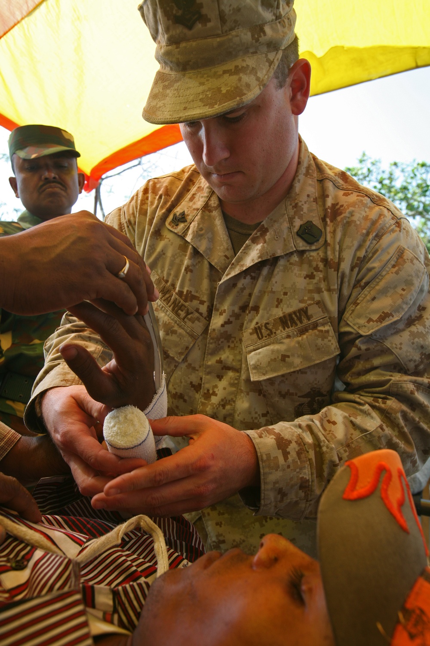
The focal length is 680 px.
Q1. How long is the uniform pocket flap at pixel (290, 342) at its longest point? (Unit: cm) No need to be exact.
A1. Approx. 14 cm

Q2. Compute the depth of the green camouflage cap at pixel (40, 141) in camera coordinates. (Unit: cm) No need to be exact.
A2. Approx. 181 cm

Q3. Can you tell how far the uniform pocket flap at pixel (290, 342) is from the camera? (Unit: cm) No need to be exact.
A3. Approx. 111 cm

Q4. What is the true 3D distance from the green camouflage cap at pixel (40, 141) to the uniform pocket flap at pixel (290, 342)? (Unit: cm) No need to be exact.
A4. Approx. 105 cm

